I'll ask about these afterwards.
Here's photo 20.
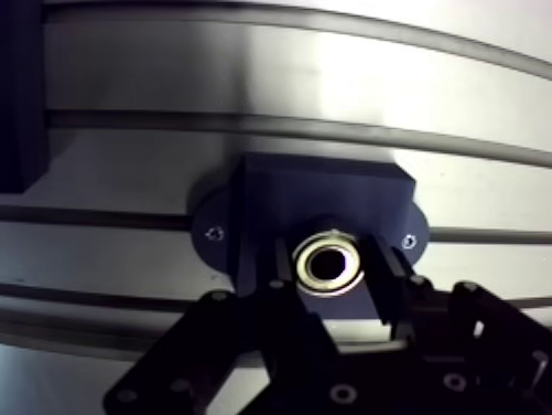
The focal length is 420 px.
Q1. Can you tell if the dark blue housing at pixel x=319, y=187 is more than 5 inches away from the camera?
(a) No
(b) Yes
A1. (b)

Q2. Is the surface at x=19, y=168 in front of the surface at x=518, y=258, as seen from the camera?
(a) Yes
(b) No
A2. (a)

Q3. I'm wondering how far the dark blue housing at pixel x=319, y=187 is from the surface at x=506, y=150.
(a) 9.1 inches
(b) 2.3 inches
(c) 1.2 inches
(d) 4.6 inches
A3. (d)

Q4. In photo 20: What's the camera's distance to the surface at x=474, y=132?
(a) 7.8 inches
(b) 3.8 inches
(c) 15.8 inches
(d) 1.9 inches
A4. (a)

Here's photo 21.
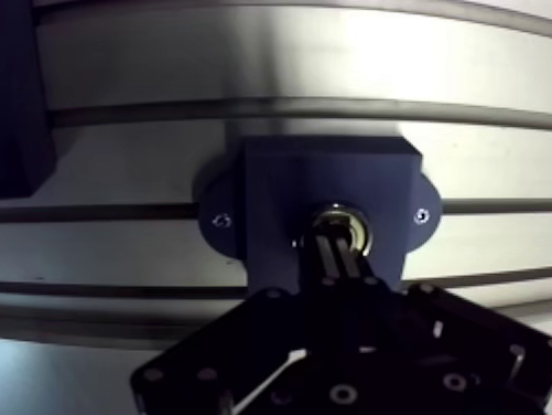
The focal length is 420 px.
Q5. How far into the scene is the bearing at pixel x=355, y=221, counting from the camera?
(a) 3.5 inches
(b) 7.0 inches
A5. (b)

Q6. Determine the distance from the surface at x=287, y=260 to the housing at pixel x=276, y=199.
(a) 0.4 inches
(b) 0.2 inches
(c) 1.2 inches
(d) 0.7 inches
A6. (c)

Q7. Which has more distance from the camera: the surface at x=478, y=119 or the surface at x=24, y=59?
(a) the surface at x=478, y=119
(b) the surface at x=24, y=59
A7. (a)

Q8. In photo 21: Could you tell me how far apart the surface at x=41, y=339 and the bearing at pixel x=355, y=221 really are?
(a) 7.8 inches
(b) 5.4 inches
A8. (a)

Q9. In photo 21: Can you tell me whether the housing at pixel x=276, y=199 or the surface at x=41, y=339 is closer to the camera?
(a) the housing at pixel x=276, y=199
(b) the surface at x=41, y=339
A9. (a)

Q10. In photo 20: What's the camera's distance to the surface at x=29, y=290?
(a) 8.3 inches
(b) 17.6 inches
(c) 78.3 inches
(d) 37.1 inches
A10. (a)

